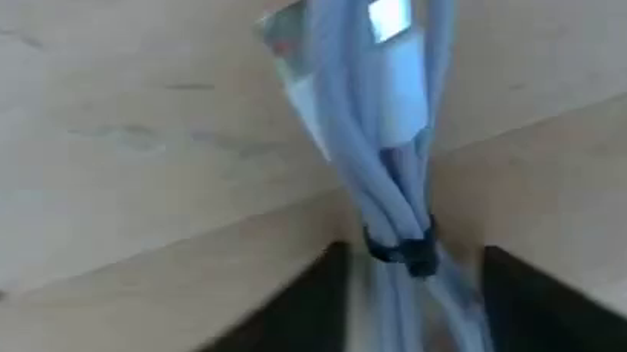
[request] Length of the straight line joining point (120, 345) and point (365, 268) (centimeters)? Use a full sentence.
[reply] Going straight from point (120, 345) to point (365, 268) covers 4.9 centimetres.
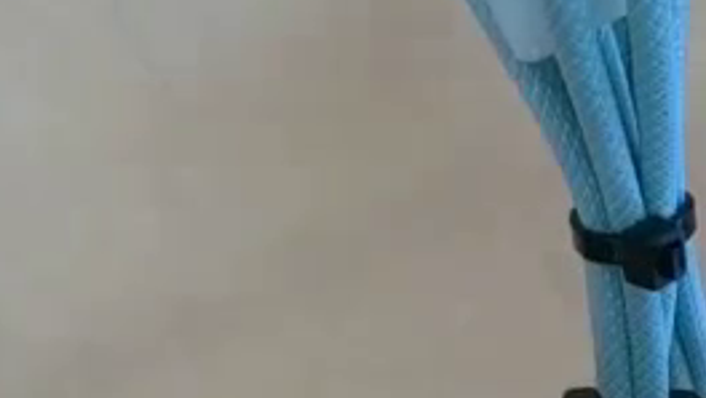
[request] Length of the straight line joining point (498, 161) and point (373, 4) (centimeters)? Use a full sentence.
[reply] Going straight from point (498, 161) to point (373, 4) covers 4.6 centimetres.
